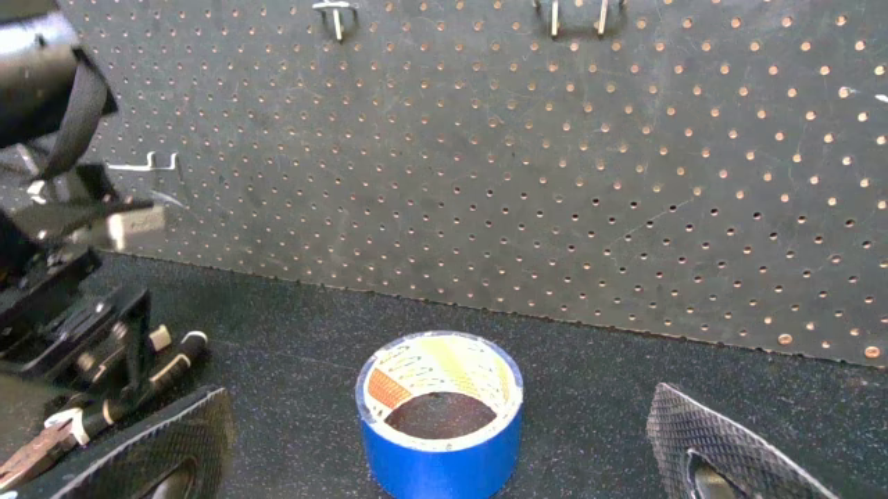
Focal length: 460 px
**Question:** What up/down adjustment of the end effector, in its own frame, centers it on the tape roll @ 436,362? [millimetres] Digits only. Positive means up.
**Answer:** -127

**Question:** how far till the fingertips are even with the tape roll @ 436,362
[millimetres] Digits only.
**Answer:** 152

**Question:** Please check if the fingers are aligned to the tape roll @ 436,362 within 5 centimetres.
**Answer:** nope

